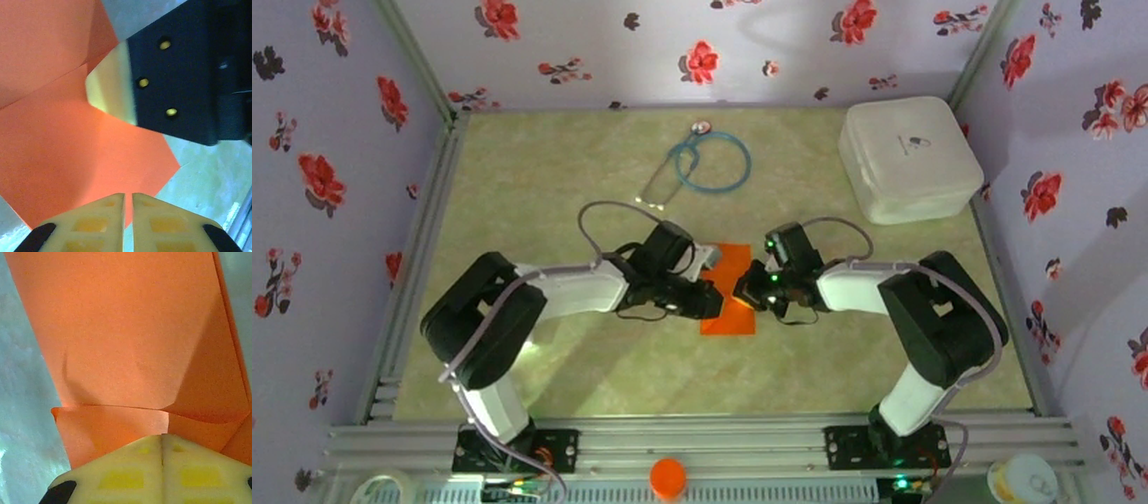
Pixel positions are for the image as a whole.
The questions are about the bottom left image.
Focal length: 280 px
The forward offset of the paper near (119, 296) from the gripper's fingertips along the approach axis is 1.4 cm.
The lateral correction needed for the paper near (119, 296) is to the left.
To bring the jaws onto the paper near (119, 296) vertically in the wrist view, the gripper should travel 4.8 cm up.
